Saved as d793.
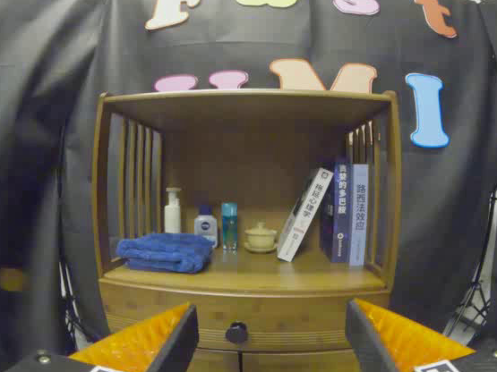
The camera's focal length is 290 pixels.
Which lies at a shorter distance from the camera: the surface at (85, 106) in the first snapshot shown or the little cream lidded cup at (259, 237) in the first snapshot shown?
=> the little cream lidded cup at (259, 237) in the first snapshot shown
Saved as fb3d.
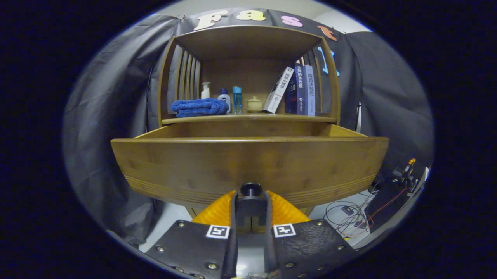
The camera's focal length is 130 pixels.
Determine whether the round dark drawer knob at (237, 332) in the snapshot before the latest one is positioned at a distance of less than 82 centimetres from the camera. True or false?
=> true
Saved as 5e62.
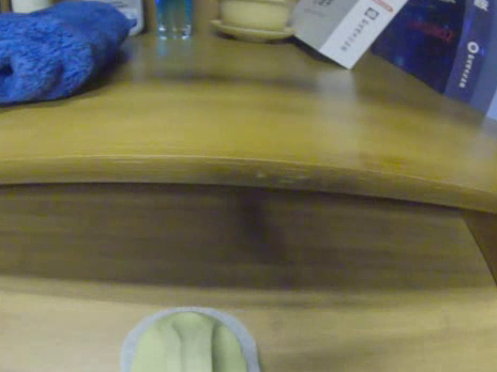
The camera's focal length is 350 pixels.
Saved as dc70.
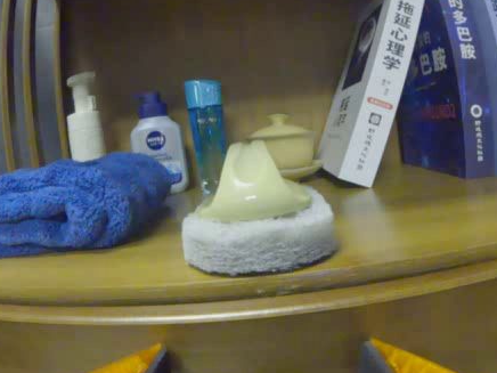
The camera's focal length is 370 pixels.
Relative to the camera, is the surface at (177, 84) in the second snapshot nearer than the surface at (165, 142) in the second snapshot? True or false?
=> false
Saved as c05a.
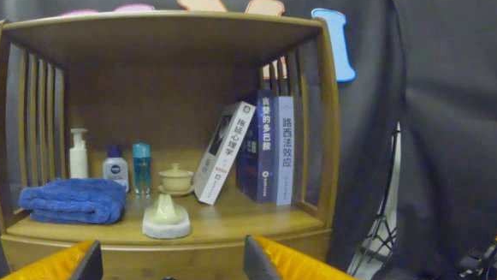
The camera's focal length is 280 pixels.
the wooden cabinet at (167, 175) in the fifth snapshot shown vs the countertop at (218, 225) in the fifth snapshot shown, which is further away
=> the wooden cabinet
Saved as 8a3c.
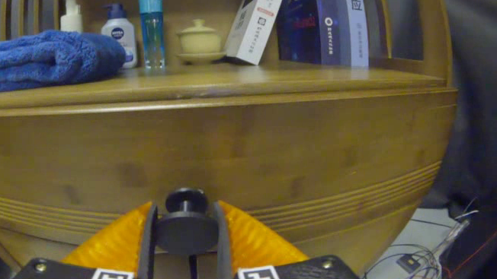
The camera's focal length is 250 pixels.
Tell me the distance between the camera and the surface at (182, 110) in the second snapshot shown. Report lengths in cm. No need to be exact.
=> 36 centimetres
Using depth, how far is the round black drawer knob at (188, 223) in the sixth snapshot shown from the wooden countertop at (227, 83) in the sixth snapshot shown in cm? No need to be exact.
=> 10 centimetres
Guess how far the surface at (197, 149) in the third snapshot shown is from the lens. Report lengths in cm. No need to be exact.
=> 13 centimetres
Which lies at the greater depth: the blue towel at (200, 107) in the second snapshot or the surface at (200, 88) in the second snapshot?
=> the surface at (200, 88) in the second snapshot
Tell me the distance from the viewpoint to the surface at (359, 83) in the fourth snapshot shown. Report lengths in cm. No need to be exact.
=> 35 centimetres
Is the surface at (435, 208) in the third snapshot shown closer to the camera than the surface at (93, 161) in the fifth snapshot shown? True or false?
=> true
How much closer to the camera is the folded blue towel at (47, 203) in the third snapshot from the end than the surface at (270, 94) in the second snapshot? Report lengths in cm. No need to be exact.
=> 39 centimetres
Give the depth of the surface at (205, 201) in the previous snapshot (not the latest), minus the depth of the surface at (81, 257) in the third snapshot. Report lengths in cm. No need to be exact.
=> 35 centimetres
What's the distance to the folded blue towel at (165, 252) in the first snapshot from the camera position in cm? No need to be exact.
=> 55 centimetres
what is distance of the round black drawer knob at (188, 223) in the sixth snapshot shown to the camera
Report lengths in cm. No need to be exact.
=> 12 centimetres
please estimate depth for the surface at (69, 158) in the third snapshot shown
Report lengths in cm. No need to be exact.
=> 12 centimetres
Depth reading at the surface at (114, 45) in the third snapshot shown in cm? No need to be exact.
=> 21 centimetres
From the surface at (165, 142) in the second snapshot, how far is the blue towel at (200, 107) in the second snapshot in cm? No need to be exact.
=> 26 centimetres
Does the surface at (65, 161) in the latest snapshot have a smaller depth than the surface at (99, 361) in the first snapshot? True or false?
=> false
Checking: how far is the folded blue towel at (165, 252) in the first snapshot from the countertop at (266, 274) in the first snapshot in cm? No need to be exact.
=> 21 centimetres
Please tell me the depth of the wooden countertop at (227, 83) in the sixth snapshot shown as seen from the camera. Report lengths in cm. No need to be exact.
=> 16 centimetres
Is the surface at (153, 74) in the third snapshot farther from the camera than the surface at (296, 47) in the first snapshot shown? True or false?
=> false
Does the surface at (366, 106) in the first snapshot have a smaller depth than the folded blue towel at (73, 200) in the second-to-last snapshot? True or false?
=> false
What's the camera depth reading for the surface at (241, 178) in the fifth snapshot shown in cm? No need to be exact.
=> 71 centimetres
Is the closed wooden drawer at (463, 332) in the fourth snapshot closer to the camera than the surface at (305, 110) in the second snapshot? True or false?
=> true
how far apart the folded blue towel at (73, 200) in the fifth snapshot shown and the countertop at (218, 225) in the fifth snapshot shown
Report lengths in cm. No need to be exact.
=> 25 centimetres
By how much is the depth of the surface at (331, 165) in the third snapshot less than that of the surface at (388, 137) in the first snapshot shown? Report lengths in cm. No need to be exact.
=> 35 centimetres
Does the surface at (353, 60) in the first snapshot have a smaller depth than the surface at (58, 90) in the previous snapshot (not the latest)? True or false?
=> false
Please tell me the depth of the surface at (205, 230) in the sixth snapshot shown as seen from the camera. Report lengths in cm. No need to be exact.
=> 13 centimetres
